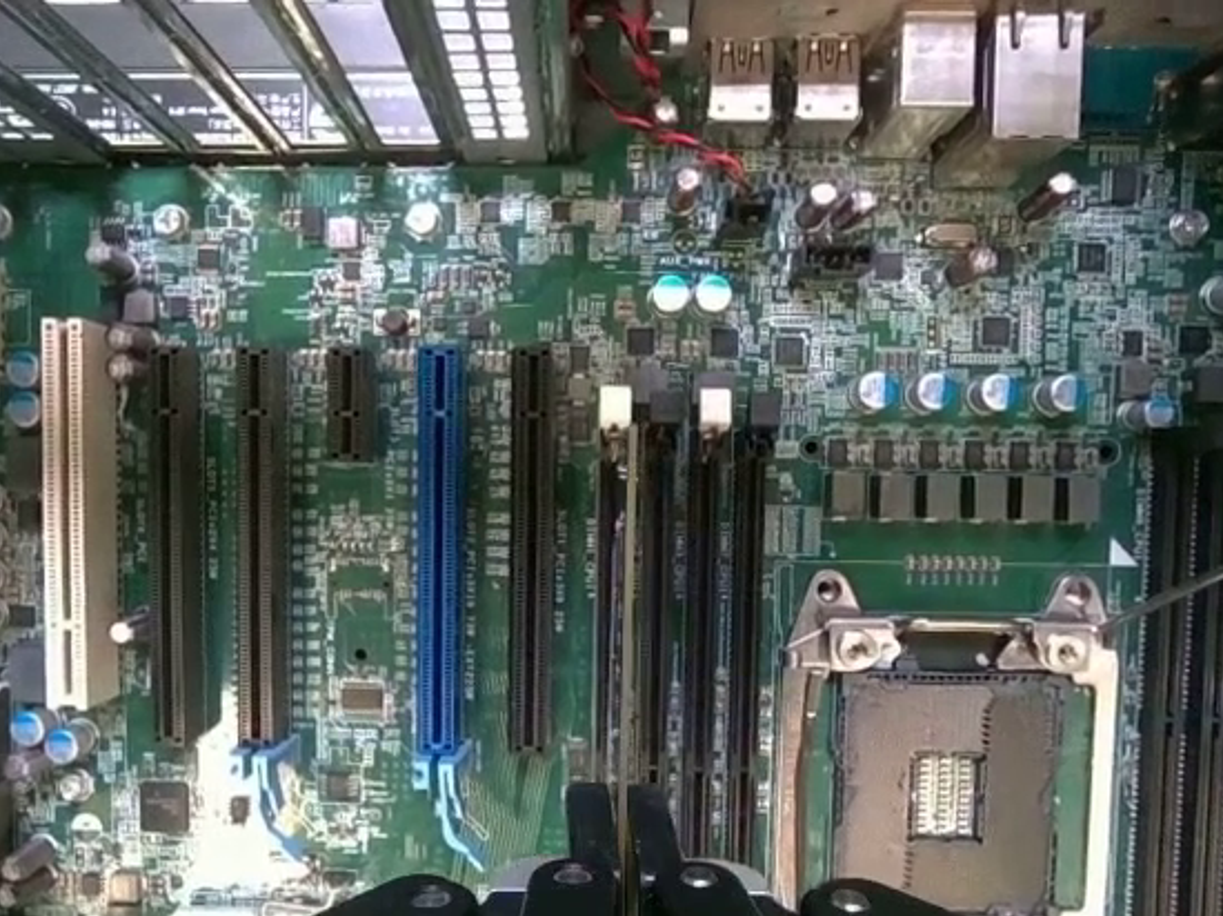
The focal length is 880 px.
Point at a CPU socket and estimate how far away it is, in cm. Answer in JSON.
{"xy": [941, 779], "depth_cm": 20.0}
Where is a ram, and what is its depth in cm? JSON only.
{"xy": [634, 603], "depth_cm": 19.8}
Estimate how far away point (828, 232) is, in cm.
19.5
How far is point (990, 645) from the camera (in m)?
0.198
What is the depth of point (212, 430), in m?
0.202
